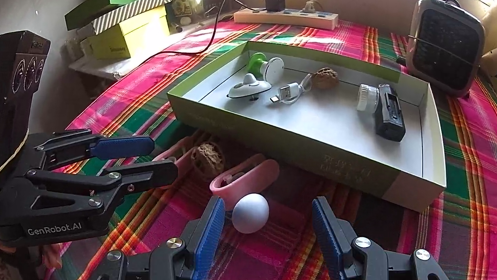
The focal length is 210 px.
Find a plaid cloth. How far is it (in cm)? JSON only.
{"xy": [278, 277], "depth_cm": 11.0}
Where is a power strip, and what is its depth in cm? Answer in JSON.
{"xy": [320, 20], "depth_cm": 38.9}
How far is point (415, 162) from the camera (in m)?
0.153
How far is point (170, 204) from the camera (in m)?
0.148
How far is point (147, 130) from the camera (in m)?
0.210
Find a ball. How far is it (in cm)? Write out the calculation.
Position in the image: (251, 212)
Edges: (232, 213), (268, 213)
Size in the image = 268 - 232 = 36 px
Real size ≈ 2.2 cm
Depth = focal length × real size / size in the image = 210 × 2.2 / 36 = 12.8 cm
